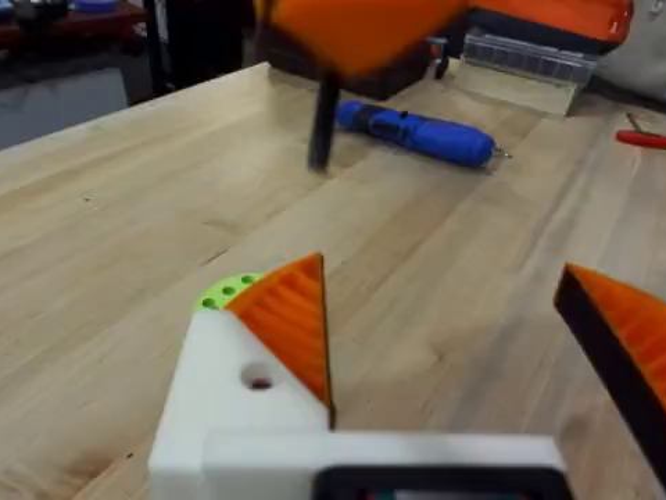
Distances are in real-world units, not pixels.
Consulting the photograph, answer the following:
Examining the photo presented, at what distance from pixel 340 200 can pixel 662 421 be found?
0.438m

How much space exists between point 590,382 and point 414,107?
0.514 m

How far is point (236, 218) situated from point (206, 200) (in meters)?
0.045

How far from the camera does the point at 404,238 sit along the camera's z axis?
49.7 centimetres

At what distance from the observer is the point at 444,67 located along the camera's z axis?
88.2cm

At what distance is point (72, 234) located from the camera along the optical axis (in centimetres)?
45.9

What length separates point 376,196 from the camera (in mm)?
556

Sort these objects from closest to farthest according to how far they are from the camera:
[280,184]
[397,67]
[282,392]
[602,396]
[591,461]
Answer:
[282,392]
[591,461]
[602,396]
[280,184]
[397,67]

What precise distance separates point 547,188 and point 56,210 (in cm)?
53.5

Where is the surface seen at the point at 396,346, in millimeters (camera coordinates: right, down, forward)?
(48, 73, 383)

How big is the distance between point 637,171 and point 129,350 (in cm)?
64.2

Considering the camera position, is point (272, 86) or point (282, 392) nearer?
point (282, 392)

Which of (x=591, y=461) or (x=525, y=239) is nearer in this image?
(x=591, y=461)

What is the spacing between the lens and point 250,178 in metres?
0.563

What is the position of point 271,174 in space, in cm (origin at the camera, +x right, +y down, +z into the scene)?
(-7.0, -8.6, 57.5)

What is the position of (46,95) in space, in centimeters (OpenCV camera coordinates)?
(-80.7, -43.5, 141.6)

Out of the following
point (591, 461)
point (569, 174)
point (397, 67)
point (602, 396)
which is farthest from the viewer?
point (397, 67)

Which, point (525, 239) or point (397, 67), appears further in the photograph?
point (397, 67)

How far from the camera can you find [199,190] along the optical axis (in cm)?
53.6

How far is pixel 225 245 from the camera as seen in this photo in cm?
46.5

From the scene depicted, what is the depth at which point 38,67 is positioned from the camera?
4.731 feet

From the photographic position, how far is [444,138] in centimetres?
60.9

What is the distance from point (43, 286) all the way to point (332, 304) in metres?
0.232
